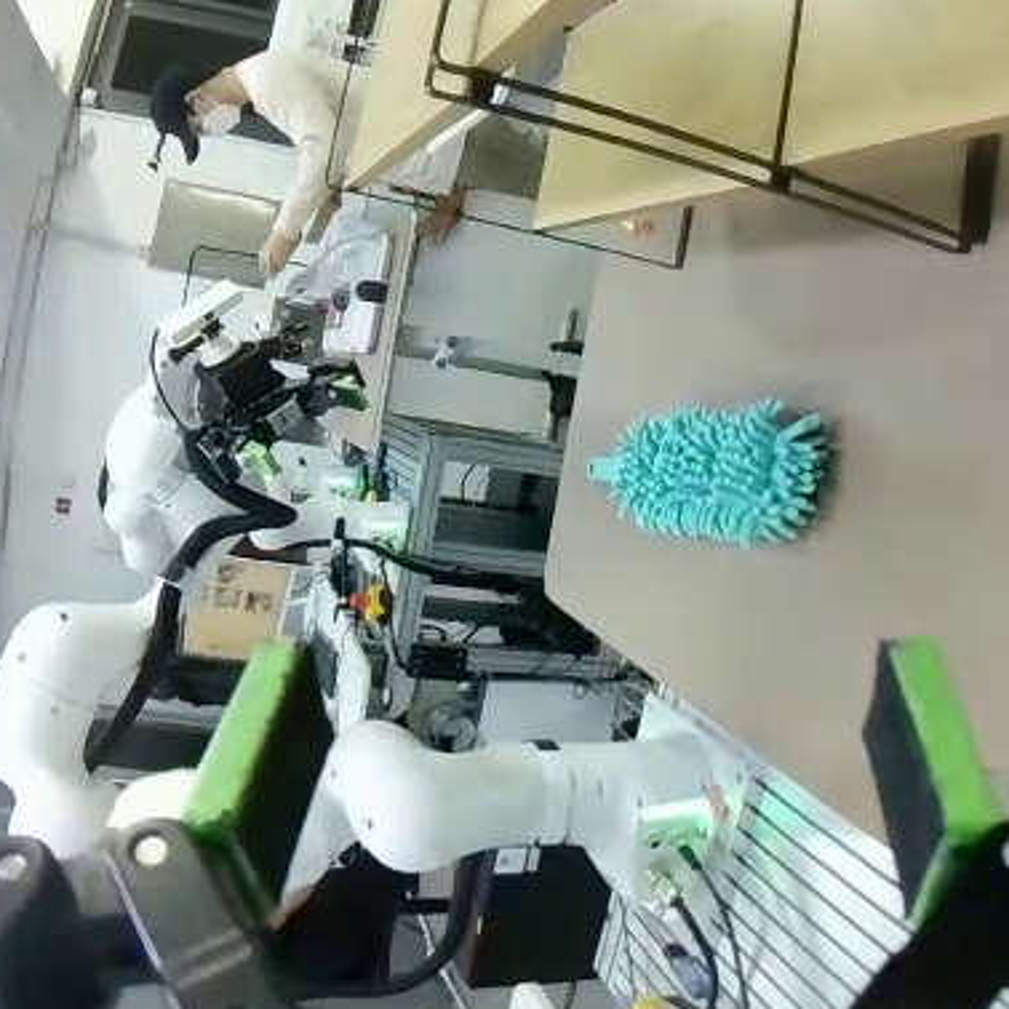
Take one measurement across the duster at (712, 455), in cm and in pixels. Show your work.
True size ≈ 11.4 cm
Endpoints: (709, 405), (720, 544)
Apparent size = √((720 − 709)² + (544 − 405)²) = 139 px
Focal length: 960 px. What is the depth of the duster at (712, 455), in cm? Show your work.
Depth = focal length × true size / apparent size = 960 × 11.4 / 139 = 78.7 cm
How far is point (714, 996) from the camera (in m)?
0.885
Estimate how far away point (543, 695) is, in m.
2.372
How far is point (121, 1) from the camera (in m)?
3.724
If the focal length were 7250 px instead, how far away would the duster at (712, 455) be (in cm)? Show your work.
Depth = focal length × true size / apparent size = 7250 × 11.4 / 139 = 594.6 cm
